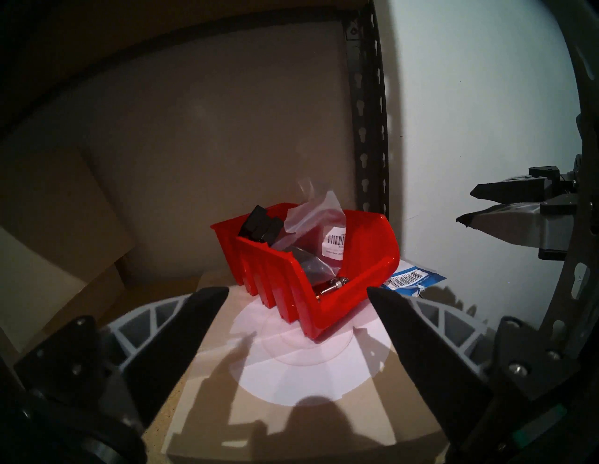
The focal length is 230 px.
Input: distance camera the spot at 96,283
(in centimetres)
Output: 29 cm
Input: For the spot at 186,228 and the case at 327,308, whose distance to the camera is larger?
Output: The spot at 186,228
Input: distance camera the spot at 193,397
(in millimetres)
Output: 133 mm
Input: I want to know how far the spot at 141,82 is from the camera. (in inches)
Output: 11 in
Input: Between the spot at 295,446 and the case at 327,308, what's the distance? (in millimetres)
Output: 82 mm
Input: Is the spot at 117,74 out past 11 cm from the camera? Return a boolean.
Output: True
